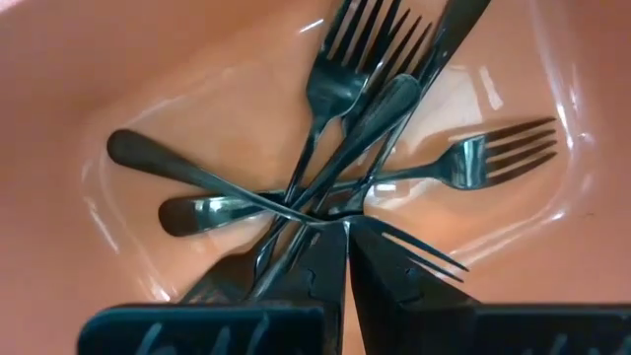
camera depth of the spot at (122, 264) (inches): 6.3
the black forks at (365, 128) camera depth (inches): 5.9
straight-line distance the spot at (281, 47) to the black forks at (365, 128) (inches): 2.1
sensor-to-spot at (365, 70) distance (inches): 5.7
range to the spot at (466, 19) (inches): 5.7
